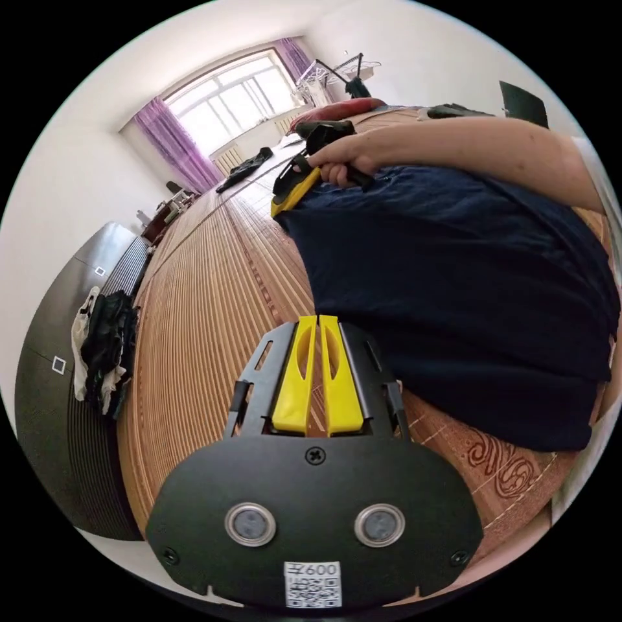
the spot at 402,294 depth estimate ... 0.209 m
the spot at 273,311 depth estimate ... 0.301 m
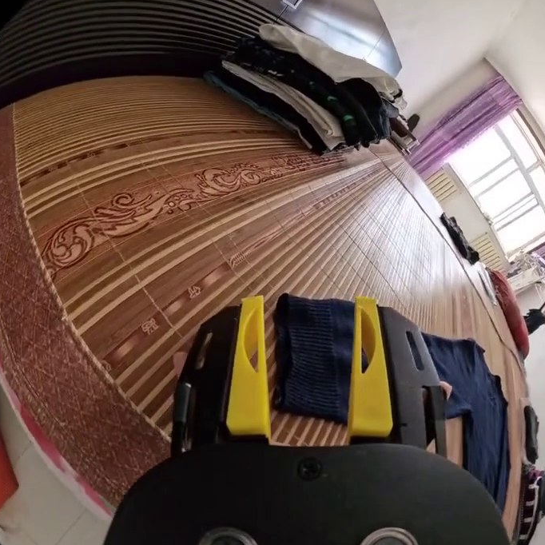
the spot at 470,204 depth estimate ... 3.624 m
the spot at 448,134 depth estimate ... 3.205 m
